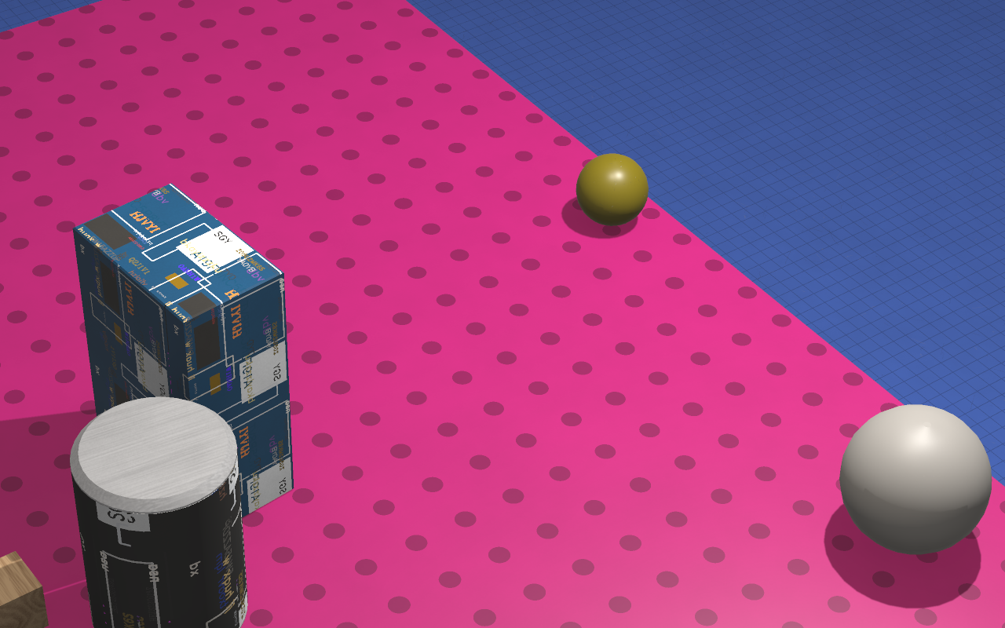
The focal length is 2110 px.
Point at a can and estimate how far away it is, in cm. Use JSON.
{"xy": [160, 516], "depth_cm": 91.6}
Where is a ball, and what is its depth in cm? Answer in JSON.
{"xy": [612, 189], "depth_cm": 122.4}
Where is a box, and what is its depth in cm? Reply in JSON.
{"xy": [190, 326], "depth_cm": 96.0}
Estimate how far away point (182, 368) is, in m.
0.977
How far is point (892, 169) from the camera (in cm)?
236.4
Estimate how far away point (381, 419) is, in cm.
111.9
